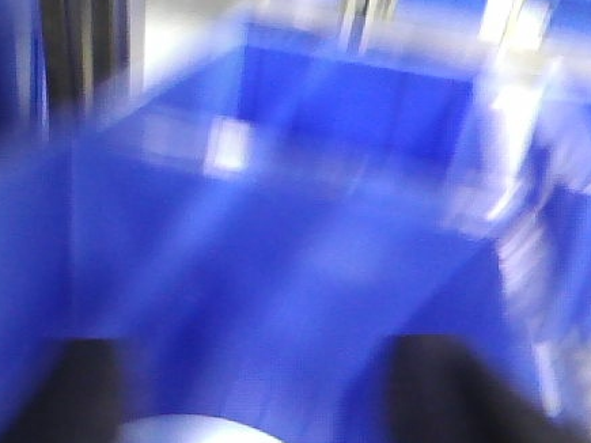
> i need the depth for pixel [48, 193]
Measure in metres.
Its depth is about 0.484 m.
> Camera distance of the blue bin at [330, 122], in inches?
That's 36.6 in.
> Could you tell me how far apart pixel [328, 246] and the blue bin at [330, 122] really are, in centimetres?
Looks like 46.3 cm.
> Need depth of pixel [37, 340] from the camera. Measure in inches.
It's roughly 20.5 in from the lens.
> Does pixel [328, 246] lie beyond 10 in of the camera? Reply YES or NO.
YES
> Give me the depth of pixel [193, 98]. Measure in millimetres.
It's 780 mm away.
